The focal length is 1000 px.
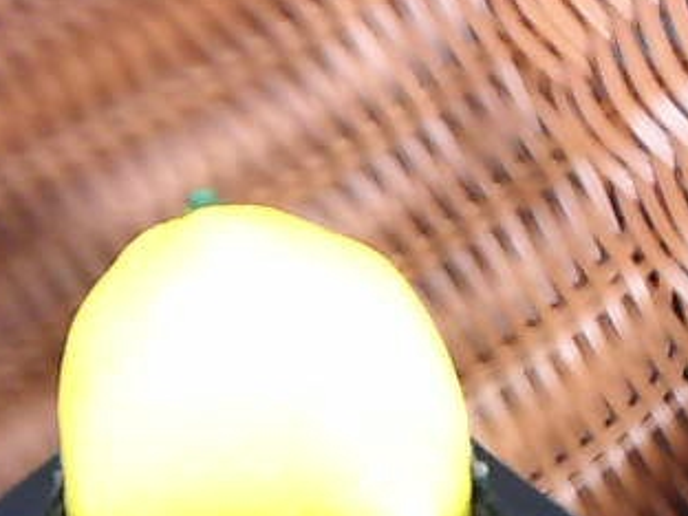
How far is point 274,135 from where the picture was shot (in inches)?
7.02

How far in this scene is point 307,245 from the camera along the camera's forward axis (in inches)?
4.25

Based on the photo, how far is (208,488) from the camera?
0.09 m

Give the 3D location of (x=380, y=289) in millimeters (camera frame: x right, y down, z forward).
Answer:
(4, 3, 108)

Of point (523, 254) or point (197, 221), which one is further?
point (523, 254)

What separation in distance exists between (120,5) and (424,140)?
59mm

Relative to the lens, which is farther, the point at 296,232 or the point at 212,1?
the point at 212,1

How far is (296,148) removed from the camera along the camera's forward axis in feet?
0.59

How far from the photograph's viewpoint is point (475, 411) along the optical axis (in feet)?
0.59

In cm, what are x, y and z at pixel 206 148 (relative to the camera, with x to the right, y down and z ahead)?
(-2.5, -2.0, 17.7)

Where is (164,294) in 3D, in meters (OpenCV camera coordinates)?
(-0.019, 0.004, 0.102)

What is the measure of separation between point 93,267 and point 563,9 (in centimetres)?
9.0

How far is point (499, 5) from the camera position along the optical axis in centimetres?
17.5

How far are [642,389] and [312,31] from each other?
8.6 centimetres

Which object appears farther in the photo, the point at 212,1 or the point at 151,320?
the point at 212,1

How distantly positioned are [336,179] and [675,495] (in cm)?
8.1

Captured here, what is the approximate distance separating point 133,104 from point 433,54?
0.05m

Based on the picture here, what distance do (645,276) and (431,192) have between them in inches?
1.56

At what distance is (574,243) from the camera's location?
180 millimetres

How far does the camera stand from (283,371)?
0.10 metres

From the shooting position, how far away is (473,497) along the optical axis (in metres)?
0.11
